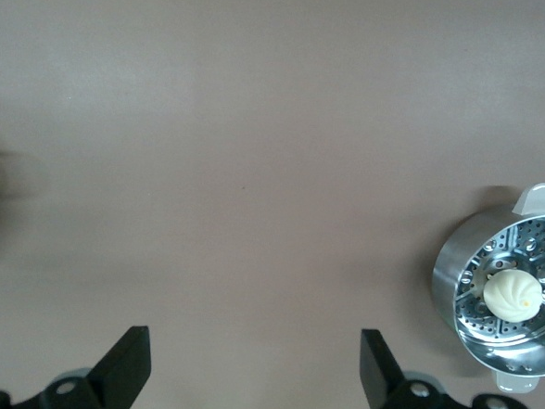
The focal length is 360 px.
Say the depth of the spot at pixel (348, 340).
0.584 m
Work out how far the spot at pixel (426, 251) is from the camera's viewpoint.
0.548 m
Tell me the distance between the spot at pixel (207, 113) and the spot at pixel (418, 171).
0.319 m
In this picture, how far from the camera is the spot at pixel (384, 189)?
0.530 m
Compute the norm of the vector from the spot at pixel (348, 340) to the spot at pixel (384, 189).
0.255 m
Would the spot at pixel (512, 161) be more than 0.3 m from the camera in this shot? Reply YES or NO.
YES
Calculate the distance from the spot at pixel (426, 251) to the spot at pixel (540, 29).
0.345 m
